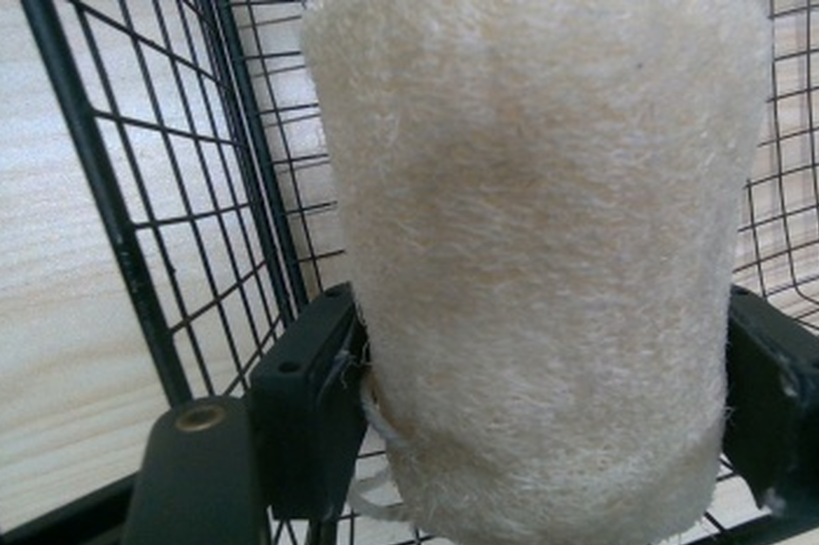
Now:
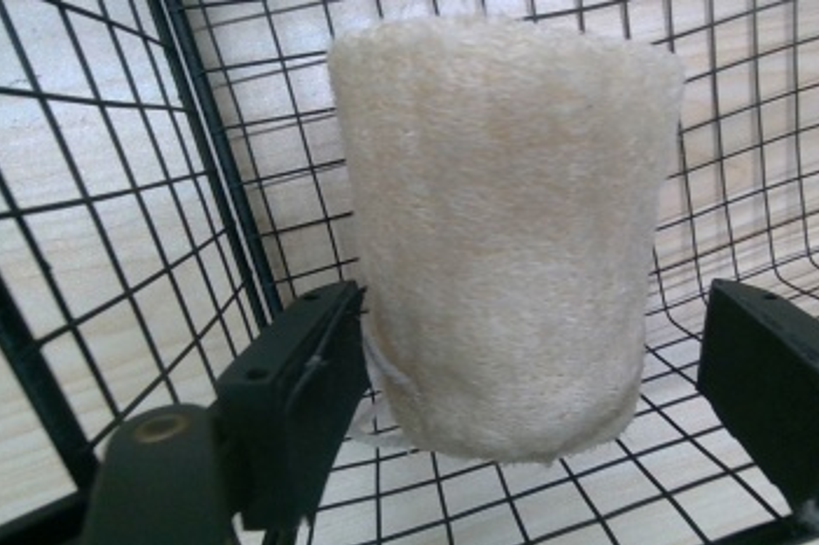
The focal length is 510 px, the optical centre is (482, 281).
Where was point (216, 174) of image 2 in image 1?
[262, 204]
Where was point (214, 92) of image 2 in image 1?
[265, 131]
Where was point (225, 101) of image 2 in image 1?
[275, 139]
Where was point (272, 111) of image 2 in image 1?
[313, 148]
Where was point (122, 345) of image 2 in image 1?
hidden
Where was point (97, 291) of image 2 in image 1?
hidden
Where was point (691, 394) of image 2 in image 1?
hidden
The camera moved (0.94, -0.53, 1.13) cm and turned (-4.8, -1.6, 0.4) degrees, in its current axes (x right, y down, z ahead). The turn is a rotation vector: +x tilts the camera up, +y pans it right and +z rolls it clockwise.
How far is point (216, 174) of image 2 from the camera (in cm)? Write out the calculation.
In image 1: (262, 204)
Lens distortion: small
Without the rotation = (262, 204) rotated by (4.8, 1.6, -0.4) degrees = (275, 162)
Shift in x = 275 - 216 = 59 px
Pixels from centre = 275 - 482 = -207 px
Depth = (focal length * move right - pixels from centre * move ahead) / shift = (510 * 0.94 - (-207) * 1.13) / 59 = (479.4 - (-233.91)) / 59 = 713.31 / 59 = 12.1 cm
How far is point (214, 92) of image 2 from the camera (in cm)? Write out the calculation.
In image 1: (265, 131)
Lens distortion: small
Without the rotation = (265, 131) rotated by (4.8, 1.6, -0.4) degrees = (275, 87)
Shift in x = 275 - 214 = 61 px
Pixels from centre = 275 - 482 = -207 px
Depth = (focal length * move right - pixels from centre * move ahead) / shift = (510 * 0.94 - (-207) * 1.13) / 61 = (479.4 - (-233.91)) / 61 = 713.31 / 61 = 11.7 cm
